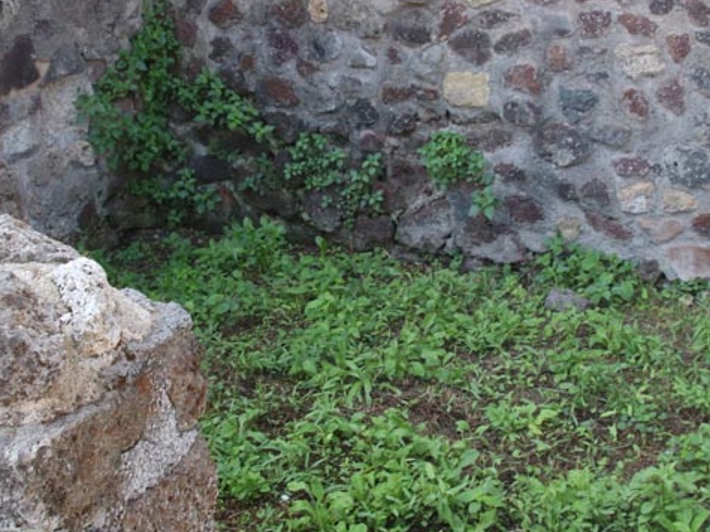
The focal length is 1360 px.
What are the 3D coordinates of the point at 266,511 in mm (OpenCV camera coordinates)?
(-218, 608, 3388)

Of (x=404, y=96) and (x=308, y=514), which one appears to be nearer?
(x=308, y=514)

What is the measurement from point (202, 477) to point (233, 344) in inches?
87.4

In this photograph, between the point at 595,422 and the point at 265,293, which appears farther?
the point at 265,293

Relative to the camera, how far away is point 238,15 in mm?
4936

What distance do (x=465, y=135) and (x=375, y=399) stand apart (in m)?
1.21

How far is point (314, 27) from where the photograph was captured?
482cm

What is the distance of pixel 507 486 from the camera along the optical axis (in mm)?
3501

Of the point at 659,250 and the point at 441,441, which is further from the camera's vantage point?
the point at 659,250

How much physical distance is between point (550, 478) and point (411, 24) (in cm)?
181

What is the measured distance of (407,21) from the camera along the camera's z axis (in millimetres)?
4654

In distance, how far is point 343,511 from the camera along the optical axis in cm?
332

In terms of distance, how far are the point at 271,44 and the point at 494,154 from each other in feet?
3.00

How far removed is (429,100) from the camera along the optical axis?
4719mm

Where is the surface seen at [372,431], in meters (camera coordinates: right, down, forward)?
(0.05, 0.44, 3.65)

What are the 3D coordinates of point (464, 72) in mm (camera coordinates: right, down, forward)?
(372, -659, 4627)

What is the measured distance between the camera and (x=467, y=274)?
4.78 m

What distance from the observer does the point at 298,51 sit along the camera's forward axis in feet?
16.0

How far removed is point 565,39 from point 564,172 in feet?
1.49

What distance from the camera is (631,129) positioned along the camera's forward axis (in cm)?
448

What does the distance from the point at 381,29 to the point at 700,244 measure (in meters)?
1.30
